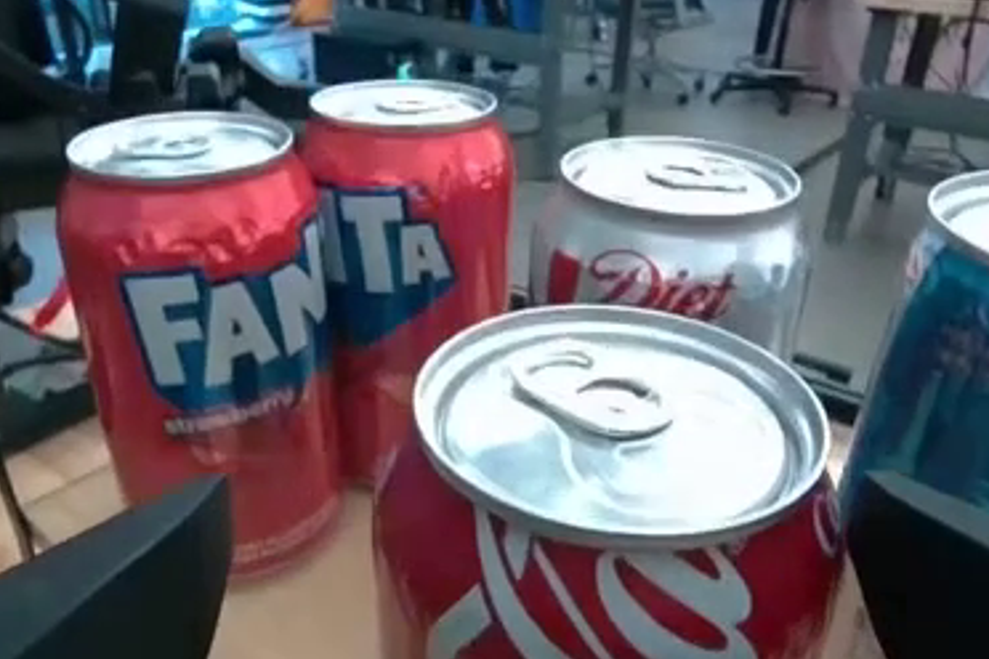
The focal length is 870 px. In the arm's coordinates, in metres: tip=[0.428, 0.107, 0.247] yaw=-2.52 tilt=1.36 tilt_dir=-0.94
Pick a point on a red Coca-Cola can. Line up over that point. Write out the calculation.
Red Coca-Cola can: at (602, 596)
Where the gripper would land: (567, 522)
Error right in the image ≈ 0.003 m
Error up in the image ≈ -0.013 m
Image right, in the arm's axes = (cos(yaw), sin(yaw)) = (cos(-2.52), sin(-2.52)) = (-0.813, -0.582)
Image up, in the arm's axes = (-sin(yaw), cos(yaw)) = (0.582, -0.813)
Move = error right × image right + error up × image up = 0.003 × (-0.813, -0.582) + (-0.013) × (0.582, -0.813) = (-0.010, 0.009) m
New position = tip + move = (0.428, 0.107) + (-0.010, 0.009) = (0.418, 0.116) m
Distance to move = √((-0.010)² + 0.009²) = 0.013 m
Lined up to begin with (within 0.02 m)? 0.013 < 0.02, so yes
